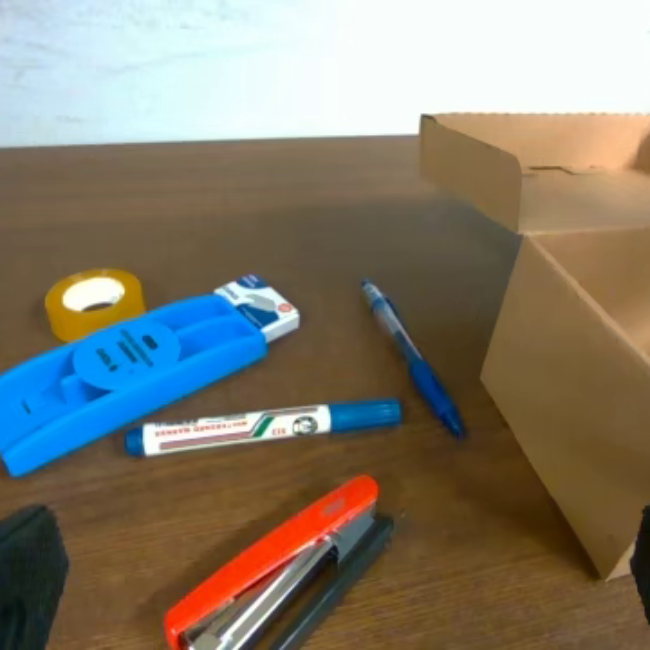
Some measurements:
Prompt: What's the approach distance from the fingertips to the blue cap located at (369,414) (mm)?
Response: 188 millimetres

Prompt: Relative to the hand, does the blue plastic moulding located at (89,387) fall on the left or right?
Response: Left

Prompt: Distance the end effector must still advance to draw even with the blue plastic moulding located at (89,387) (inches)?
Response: 7.0 inches

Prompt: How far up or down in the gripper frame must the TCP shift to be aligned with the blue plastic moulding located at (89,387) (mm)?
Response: 84 millimetres down

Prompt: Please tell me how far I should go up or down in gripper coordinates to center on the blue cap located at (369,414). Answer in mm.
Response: 107 millimetres down

